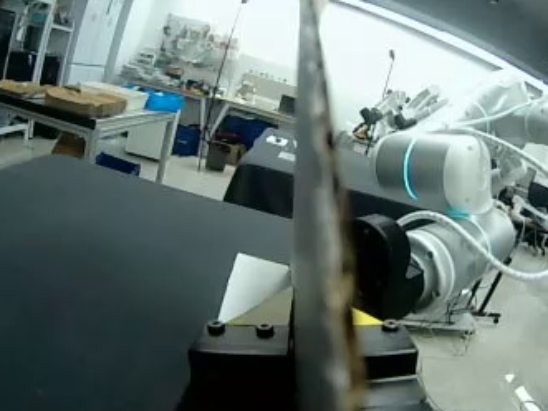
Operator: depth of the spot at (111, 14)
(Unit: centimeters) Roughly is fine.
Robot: Depth: 339 cm.
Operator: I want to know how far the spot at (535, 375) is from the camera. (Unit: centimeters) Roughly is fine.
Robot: It's roughly 142 cm from the lens.
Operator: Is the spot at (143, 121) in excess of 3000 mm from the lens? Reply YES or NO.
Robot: NO.
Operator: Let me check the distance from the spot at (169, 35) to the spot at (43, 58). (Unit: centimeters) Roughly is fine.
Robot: Straight line: 206 cm.
